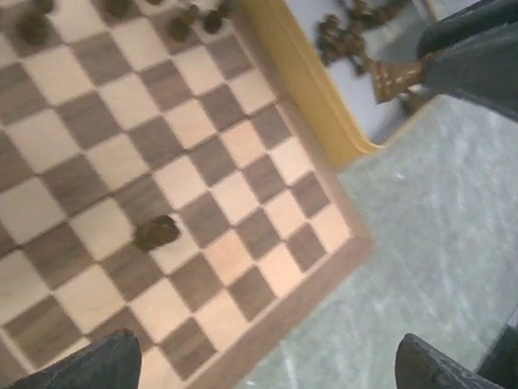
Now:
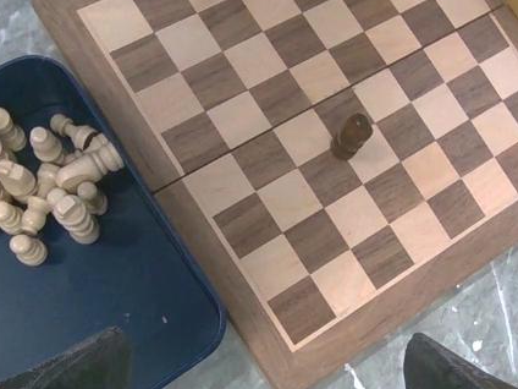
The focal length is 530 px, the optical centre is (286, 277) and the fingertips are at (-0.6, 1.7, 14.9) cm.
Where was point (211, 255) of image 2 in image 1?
[3, 370]
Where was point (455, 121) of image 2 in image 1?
[248, 208]
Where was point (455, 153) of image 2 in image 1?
[249, 239]
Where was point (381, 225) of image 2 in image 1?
[185, 316]
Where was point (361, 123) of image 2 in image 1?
[163, 213]
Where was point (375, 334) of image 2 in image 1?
out of view
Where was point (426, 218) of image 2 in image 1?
[226, 305]
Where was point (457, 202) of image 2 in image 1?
[252, 287]
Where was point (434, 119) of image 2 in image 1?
[230, 206]
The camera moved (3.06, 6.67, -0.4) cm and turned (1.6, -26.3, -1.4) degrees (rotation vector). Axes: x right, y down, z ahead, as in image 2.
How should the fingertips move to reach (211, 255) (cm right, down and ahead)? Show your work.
In image 1: (3, 370)
Lens distortion: small
Without the rotation = (3, 370) rotated by (-1.6, 26.3, 1.4) degrees = (267, 370)
Shift in y = 370 - 255 = 115 px
Pixels from centre = 370 - 277 = 93 px
Depth = (focal length * move down - pixels from centre * move ahead) / shift = (530 * 6.67 - 93 * (-0.4)) / 115 = (3535.1 - (-37.2)) / 115 = 3572.3 / 115 = 31.1 cm
Right of the camera = (x - centre x) * depth / focal length = (211 - 286) * 31.1 / 530 = -4.4 cm
Down from the camera = (y - centre y) * depth / focal length = (255 - 277) * 31.1 / 530 = -1.3 cm
Offset = (right, down, depth) - fingertips = (-4.4, -1.3, 31.1) - (-0.6, 1.7, 14.9) = (-3.8, -3.0, 16.2) cm
Between the fingers? no
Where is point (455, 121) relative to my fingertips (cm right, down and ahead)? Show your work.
In image 1: (248, 208)
Lens distortion: small
Without the rotation = (248, 208) rotated by (-1.6, 26.3, 1.4) degrees = (504, 221)
Shift in y = 221 - 121 = 100 px
Pixels from centre = 221 - 277 = -56 px
Depth = (focal length * move down - pixels from centre * move ahead) / shift = (530 * 6.67 - (-56) * (-0.4)) / 100 = (3535.1 - 22.4) / 100 = 3512.7 / 100 = 35.1 cm
Right of the camera = (x - centre x) * depth / focal length = (455 - 286) * 35.1 / 530 = 11.2 cm
Down from the camera = (y - centre y) * depth / focal length = (121 - 277) * 35.1 / 530 = -10.3 cm
Offset = (right, down, depth) - fingertips = (11.2, -10.3, 35.1) - (-0.6, 1.7, 14.9) = (11.8, -12.0, 20.2) cm
Between the fingers? no
